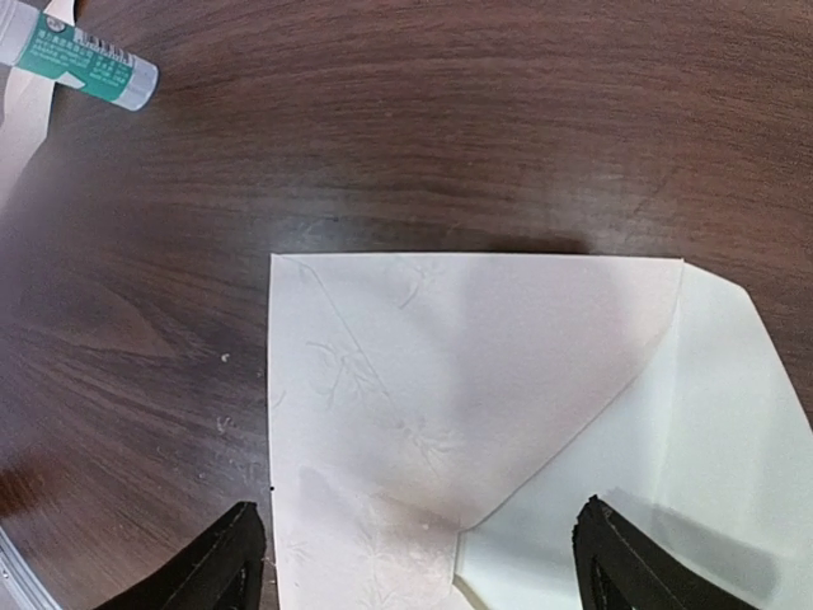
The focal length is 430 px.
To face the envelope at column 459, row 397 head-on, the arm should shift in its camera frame up.
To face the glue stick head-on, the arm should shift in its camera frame up.
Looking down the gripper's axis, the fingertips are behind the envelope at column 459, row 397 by 24 mm.
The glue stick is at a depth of 128 mm.
